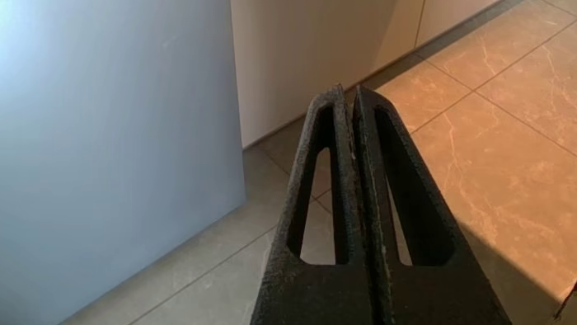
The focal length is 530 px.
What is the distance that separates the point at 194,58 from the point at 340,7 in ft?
1.41

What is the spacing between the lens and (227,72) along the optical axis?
91.0 centimetres

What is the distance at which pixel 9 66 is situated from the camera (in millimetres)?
656

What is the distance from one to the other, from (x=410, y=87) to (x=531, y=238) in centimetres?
52.5

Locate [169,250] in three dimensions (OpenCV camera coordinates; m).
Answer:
(-0.243, 0.176, 1.120)

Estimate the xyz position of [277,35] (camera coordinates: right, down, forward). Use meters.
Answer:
(-0.023, -0.255, 1.056)

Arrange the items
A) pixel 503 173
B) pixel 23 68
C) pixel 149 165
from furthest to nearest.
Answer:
pixel 503 173, pixel 149 165, pixel 23 68

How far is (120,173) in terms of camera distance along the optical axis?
890 millimetres

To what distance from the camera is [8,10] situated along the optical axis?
2.016 feet

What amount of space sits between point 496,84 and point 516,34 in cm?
26.4

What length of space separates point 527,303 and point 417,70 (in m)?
0.71

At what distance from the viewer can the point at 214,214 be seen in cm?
115.0

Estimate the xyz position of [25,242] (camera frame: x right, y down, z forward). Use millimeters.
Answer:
(-406, 122, 852)

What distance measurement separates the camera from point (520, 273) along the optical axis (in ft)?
3.67

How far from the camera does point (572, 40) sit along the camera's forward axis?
5.287ft

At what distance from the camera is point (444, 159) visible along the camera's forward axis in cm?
131.3

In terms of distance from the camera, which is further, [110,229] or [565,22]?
[565,22]

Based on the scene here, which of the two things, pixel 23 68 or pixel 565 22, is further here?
pixel 565 22

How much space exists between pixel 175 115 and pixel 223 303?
0.41m

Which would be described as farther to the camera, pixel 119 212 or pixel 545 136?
pixel 545 136

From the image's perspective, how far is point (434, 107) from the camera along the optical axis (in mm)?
1429

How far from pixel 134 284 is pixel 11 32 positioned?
24.43 inches

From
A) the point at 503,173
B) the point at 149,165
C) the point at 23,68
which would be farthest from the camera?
the point at 503,173
